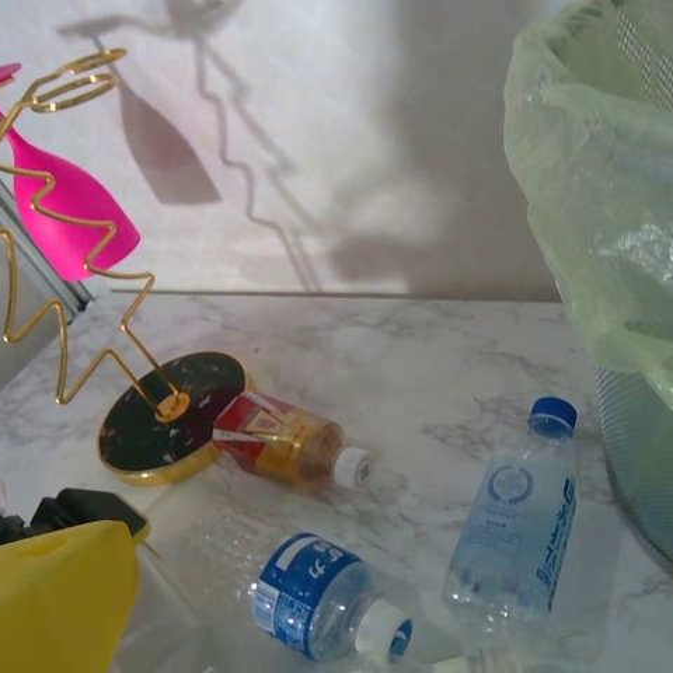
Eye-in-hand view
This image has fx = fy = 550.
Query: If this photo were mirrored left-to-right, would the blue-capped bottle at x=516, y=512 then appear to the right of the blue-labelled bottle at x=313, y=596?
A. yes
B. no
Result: B
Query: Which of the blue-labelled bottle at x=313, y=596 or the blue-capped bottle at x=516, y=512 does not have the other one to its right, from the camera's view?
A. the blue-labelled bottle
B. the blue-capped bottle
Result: B
